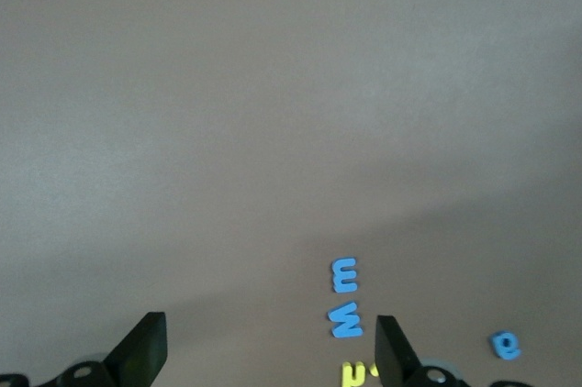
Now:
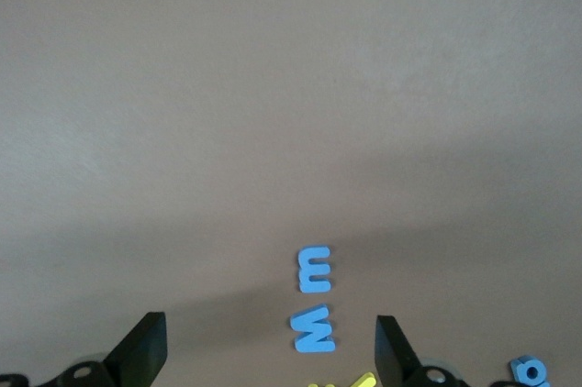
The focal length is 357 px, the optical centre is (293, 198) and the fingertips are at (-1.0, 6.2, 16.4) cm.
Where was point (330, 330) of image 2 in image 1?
[358, 320]
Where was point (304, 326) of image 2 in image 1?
[339, 318]
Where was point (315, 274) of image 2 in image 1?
[345, 278]
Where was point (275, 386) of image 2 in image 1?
[319, 365]
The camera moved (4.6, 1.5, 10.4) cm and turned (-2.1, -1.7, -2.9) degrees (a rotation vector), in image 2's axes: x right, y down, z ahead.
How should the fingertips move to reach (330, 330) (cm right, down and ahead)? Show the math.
Same point in image 1: (358, 320)
Lens distortion: small
Without the rotation = (358, 320) rotated by (2.1, 1.7, 2.9) degrees = (362, 310)
Shift in x = 362 - 330 = 32 px
Pixels from centre = 362 - 293 = 69 px
Depth = (focal length * move right - pixels from centre * move ahead) / shift = (357 * 4.6 - 69 * 10.4) / 32 = (1642.2 - 717.6) / 32 = 924.6 / 32 = 28.9 cm
Right of the camera = (x - centre x) * depth / focal length = (330 - 293) * 28.9 / 357 = 3.0 cm
Down from the camera = (y - centre y) * depth / focal length = (330 - 198) * 28.9 / 357 = 10.7 cm
From the fingertips = (right, down, depth) - fingertips = (3.0, 10.7, 28.9) - (-1.0, 6.2, 16.4) = (4.0, 4.5, 12.5) cm
Between the fingers? no
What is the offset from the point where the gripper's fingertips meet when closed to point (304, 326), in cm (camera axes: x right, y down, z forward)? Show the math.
Same point in image 1: (339, 318)
Lens distortion: small
Without the rotation = (339, 318) rotated by (2.1, 1.7, 2.9) degrees = (343, 306)
Shift in x = 343 - 304 = 39 px
Pixels from centre = 343 - 293 = 50 px
Depth = (focal length * move right - pixels from centre * move ahead) / shift = (357 * 4.6 - 50 * 10.4) / 39 = (1642.2 - 520) / 39 = 1122.2 / 39 = 28.8 cm
Right of the camera = (x - centre x) * depth / focal length = (304 - 293) * 28.8 / 357 = 0.9 cm
Down from the camera = (y - centre y) * depth / focal length = (326 - 198) * 28.8 / 357 = 10.3 cm
From the fingertips = (right, down, depth) - fingertips = (0.9, 10.3, 28.8) - (-1.0, 6.2, 16.4) = (1.9, 4.1, 12.4) cm
Between the fingers? no
